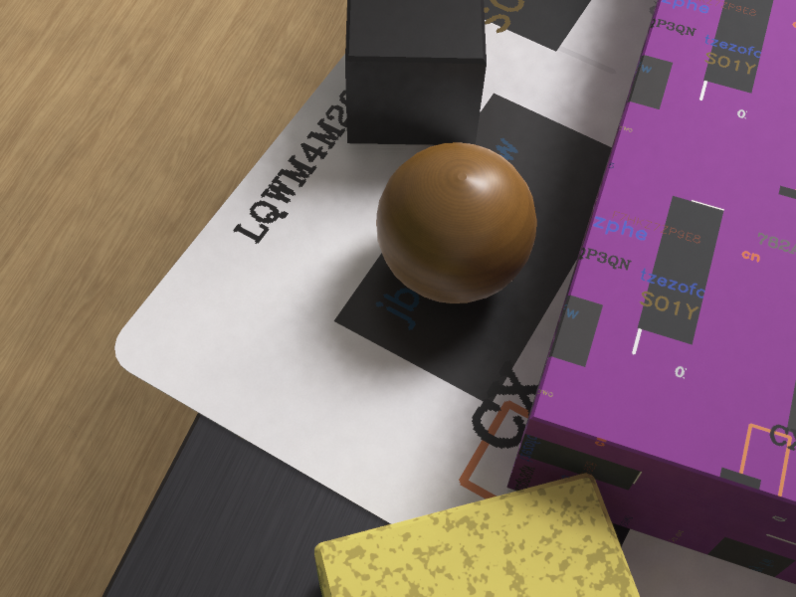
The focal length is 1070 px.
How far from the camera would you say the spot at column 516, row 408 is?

It's roughly 0.378 meters from the lens.

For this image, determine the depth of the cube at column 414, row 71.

The depth is 0.392 meters.

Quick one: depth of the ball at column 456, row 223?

Roughly 0.353 meters from the viewpoint.

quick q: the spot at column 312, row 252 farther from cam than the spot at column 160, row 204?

Nope.

